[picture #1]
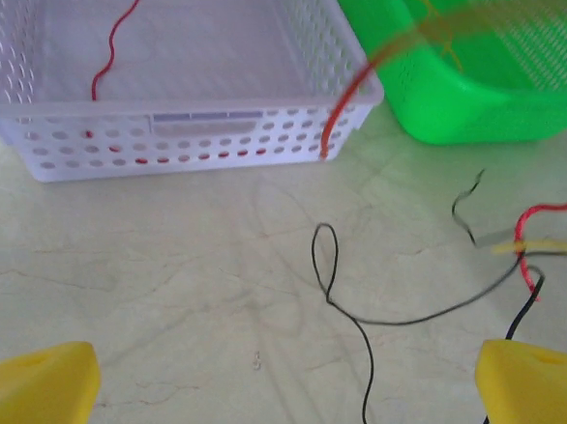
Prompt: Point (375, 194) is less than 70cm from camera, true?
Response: Yes

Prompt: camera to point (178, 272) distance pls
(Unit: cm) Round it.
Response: 26

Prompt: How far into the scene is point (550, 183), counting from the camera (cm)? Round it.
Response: 39

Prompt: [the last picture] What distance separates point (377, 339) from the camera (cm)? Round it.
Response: 26

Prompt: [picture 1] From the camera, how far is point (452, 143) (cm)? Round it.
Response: 38

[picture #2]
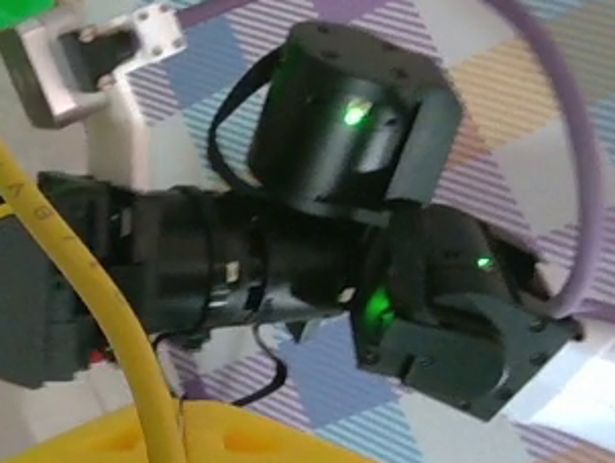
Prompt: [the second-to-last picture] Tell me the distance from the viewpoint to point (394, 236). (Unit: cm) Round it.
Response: 31

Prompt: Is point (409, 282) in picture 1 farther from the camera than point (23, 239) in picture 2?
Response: Yes

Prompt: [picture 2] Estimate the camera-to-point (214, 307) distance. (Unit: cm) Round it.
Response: 30

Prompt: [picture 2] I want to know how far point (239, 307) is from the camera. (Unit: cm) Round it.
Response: 31

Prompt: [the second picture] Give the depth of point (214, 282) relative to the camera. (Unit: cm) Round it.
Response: 29

